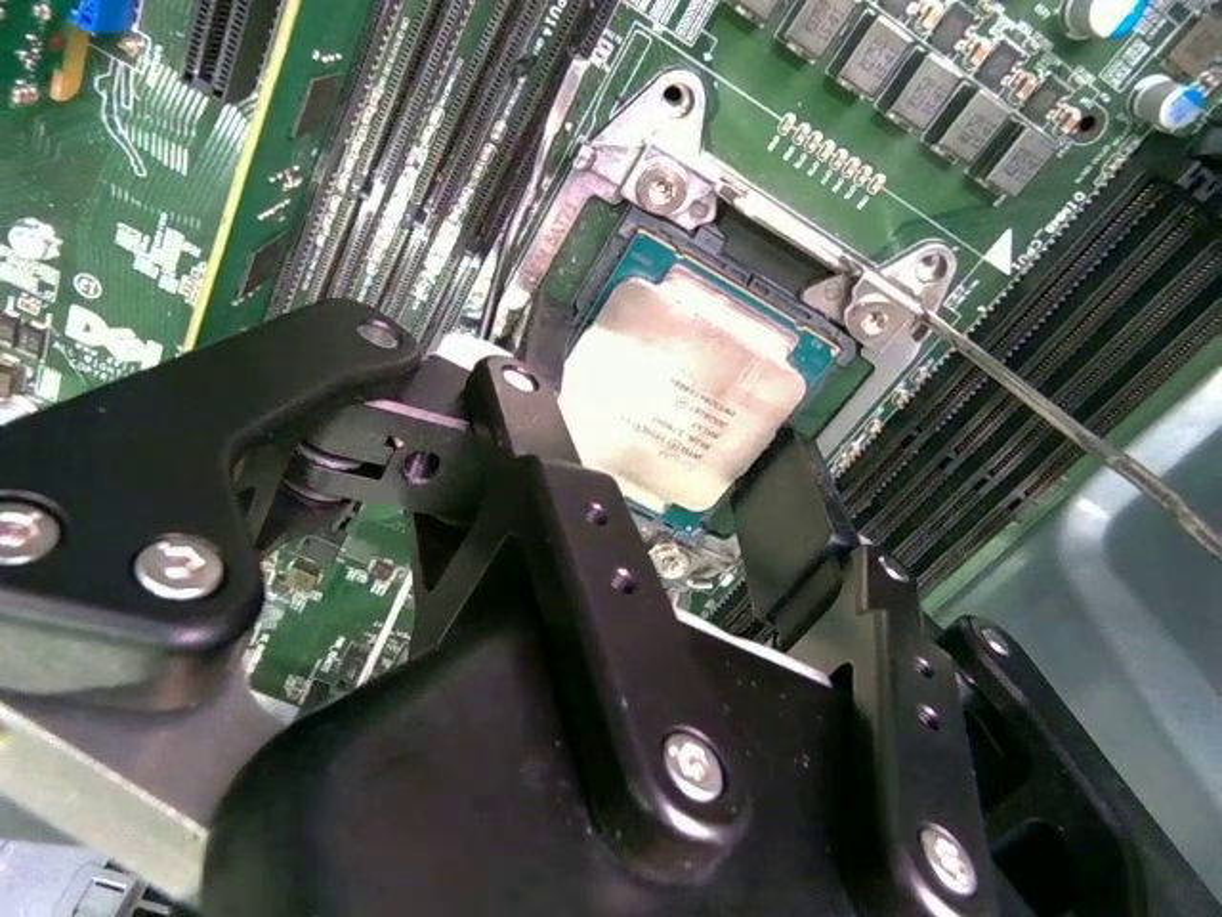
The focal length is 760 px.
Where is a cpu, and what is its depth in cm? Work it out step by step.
Position in the image: (688, 394)
Endpoints: (584, 331), (770, 439)
Apparent size = √((770 - 584)² + (439 - 331)²) = 215 px
Real size ≈ 4.4 cm
Depth = focal length × real size / apparent size = 760 × 4.4 / 215 = 15.6 cm
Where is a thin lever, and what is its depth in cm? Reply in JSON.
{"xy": [1070, 423], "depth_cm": 15.0}
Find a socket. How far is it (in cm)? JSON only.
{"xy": [650, 169], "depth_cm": 12.9}
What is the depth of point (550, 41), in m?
0.122
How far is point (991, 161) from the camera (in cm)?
12.7
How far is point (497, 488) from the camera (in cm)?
9.9
